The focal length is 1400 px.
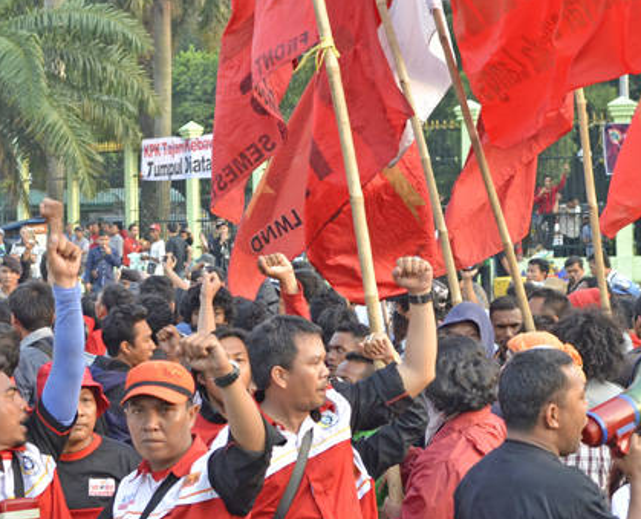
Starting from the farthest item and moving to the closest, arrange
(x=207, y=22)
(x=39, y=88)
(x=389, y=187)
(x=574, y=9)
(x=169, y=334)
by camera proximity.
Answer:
(x=207, y=22), (x=39, y=88), (x=389, y=187), (x=574, y=9), (x=169, y=334)

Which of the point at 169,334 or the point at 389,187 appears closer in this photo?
the point at 169,334

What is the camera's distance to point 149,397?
3.96 metres

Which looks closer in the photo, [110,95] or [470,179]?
[470,179]

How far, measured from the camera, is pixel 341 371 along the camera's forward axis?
602 cm

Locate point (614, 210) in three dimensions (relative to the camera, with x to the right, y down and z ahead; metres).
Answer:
(1.88, -0.32, 9.02)

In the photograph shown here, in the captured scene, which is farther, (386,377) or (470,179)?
(470,179)

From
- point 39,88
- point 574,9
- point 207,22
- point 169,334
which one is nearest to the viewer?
point 169,334

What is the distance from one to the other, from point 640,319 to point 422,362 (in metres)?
2.62

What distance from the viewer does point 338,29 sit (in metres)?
7.49

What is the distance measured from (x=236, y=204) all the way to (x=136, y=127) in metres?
21.3

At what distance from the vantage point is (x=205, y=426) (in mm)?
4841

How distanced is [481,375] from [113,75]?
74.6 ft

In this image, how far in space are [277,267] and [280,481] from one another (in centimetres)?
119

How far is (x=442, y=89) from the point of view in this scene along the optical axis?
7.37 m

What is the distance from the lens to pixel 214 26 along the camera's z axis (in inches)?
1175

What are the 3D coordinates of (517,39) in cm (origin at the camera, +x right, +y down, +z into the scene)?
(93, -104, 661)

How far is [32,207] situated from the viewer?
34.9 metres

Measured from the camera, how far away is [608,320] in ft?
17.7

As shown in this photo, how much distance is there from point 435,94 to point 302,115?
2.34 ft

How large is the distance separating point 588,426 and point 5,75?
2154cm

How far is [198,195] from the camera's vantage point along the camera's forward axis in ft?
89.6

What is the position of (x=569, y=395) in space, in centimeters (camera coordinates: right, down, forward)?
(68, 37, 390)
